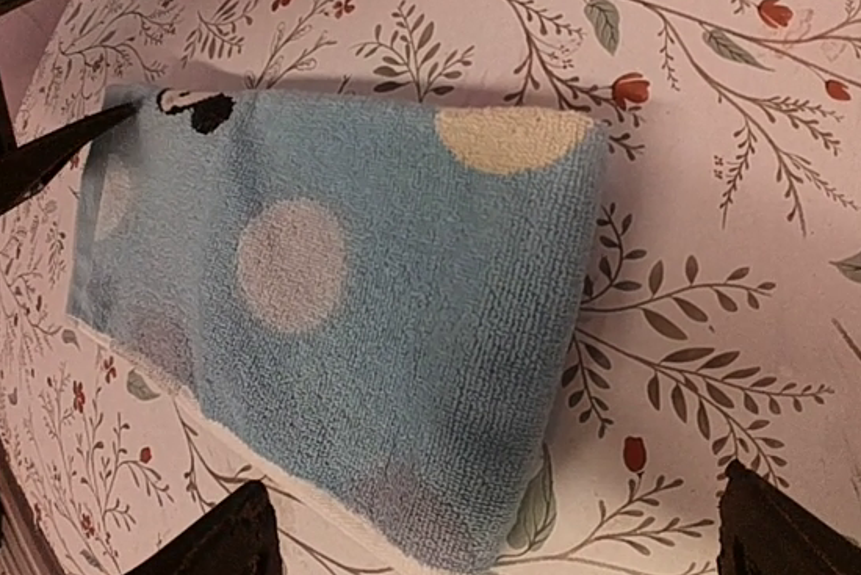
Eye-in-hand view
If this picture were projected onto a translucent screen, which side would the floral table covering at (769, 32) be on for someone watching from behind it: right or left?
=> left
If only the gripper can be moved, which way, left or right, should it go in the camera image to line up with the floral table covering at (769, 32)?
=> right
